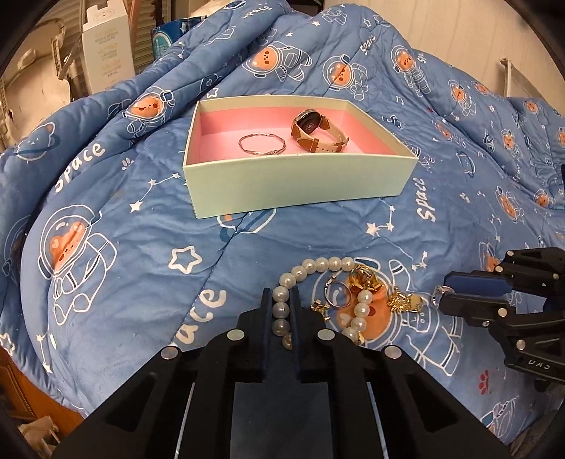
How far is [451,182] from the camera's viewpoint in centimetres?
23.8

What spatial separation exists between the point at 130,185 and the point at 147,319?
0.132 meters

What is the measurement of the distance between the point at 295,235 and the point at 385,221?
3.37 inches

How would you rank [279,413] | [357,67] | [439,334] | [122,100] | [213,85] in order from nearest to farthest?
1. [279,413]
2. [439,334]
3. [122,100]
4. [213,85]
5. [357,67]

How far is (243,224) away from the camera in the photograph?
160mm

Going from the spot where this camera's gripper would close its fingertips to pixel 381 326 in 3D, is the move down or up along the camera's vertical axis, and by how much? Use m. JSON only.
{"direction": "down", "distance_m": 0.021}

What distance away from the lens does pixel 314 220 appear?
6.60 inches

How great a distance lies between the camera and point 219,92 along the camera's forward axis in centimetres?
26.6

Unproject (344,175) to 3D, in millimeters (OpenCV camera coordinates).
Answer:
(49, -49, 160)

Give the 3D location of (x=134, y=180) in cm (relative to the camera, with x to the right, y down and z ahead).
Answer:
(-14.4, -5.6, 17.0)

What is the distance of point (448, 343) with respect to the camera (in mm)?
106

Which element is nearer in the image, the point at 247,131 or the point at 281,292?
the point at 281,292

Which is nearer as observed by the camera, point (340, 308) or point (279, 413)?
point (279, 413)

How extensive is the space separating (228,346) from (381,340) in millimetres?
94

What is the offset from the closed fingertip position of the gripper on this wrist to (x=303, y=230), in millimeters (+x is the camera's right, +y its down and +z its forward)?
(17, -41, 31)

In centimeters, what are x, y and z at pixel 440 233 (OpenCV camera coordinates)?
(15.9, -0.5, 17.5)

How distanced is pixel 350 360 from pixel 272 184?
12.2cm

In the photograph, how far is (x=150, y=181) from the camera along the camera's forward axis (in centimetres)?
17.2

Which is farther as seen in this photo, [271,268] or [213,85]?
[213,85]

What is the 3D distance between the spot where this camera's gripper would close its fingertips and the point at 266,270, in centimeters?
1.8

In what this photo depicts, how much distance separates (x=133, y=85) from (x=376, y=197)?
0.346 meters

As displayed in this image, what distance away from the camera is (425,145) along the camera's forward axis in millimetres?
294

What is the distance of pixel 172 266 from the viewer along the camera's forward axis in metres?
0.129

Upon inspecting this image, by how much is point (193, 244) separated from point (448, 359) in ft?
0.652

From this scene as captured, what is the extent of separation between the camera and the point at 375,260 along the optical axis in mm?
151

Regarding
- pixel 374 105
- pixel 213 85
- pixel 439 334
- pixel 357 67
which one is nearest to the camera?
pixel 439 334

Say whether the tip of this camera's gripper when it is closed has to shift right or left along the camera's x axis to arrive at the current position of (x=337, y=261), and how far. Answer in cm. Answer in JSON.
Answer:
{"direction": "right", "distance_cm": 3.7}
